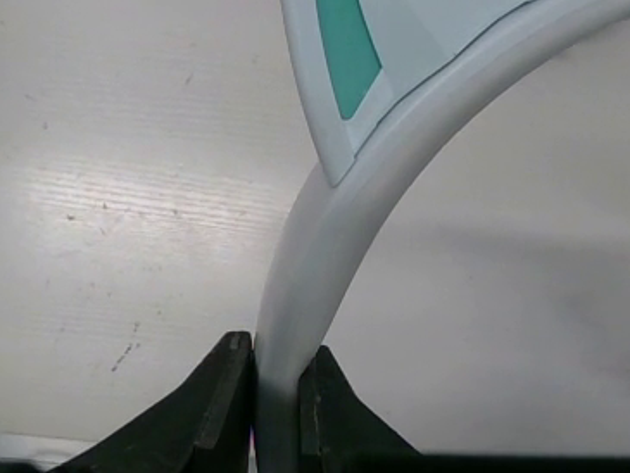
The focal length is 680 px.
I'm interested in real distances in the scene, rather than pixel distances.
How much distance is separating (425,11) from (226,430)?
0.241 ft

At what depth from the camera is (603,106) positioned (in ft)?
1.722

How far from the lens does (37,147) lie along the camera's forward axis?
19.26 inches

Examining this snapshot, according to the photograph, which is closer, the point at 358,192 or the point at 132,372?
the point at 358,192

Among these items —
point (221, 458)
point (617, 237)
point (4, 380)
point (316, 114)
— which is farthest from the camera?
point (617, 237)

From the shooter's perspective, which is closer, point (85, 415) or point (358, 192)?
point (358, 192)

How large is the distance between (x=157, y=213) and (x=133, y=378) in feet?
0.400

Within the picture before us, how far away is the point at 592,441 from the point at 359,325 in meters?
0.201

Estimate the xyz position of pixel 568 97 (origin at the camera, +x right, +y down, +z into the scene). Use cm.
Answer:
(19.3, -10.5, 52.3)

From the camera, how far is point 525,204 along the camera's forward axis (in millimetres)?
516

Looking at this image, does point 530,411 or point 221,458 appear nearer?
point 221,458

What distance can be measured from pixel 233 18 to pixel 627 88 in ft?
0.995

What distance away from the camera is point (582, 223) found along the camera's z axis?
0.519 metres

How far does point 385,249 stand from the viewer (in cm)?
50.6

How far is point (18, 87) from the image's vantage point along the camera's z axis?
0.490 meters

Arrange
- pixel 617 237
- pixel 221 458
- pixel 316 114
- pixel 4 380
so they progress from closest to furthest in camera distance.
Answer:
pixel 221 458 < pixel 316 114 < pixel 4 380 < pixel 617 237

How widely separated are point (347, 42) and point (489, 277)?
423 mm

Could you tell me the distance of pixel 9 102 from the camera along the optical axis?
489 mm

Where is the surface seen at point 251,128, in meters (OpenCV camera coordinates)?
(-0.047, -0.079, 0.503)

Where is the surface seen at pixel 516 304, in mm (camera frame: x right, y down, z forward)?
(152, 52, 512)

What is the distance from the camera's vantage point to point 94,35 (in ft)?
1.631

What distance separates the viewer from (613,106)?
1.725 feet

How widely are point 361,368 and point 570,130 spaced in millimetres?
240
